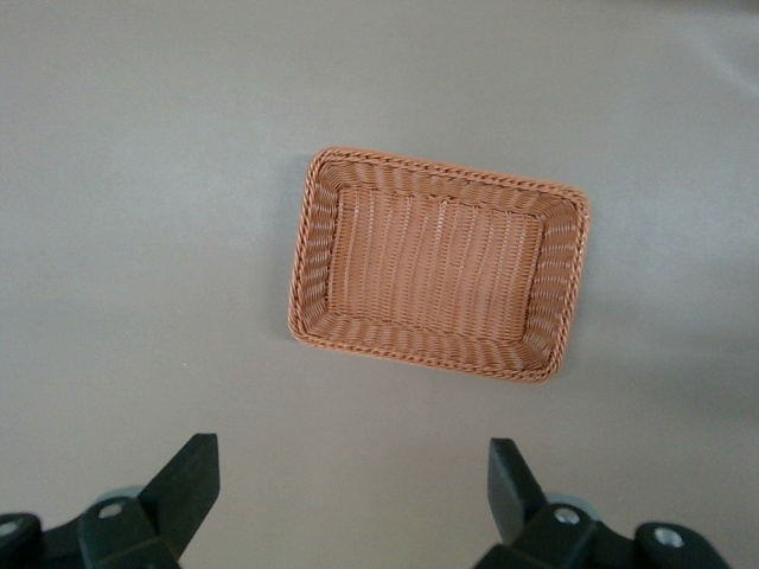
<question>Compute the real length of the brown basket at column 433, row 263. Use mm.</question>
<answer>343 millimetres</answer>
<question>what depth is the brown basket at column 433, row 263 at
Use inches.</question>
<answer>24.3 inches</answer>
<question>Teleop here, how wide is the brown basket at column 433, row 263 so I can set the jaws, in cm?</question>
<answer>24.4 centimetres</answer>
